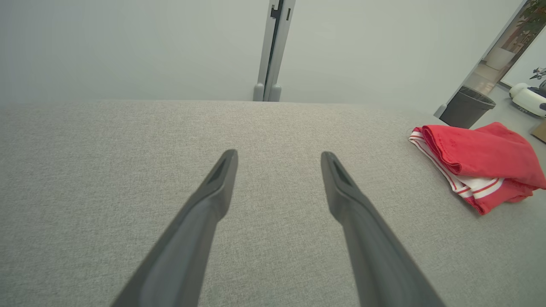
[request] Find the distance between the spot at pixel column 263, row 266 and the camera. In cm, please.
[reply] 20.3
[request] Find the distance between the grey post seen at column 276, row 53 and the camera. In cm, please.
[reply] 75.1
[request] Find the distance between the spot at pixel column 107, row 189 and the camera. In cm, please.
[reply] 22.7
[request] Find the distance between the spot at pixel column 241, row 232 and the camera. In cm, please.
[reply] 22.3
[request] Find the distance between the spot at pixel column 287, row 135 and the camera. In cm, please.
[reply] 36.4
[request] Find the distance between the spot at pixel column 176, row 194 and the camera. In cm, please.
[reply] 24.0
